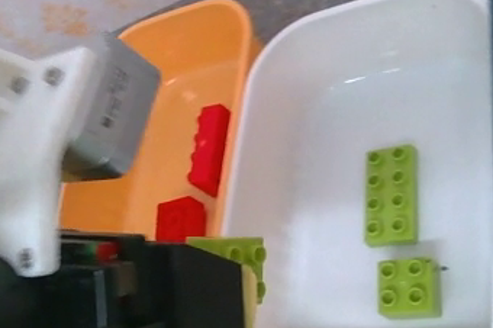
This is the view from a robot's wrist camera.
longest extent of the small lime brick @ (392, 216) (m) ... 0.063
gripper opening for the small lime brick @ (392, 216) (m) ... 0.032
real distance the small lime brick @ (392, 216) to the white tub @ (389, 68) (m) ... 0.110
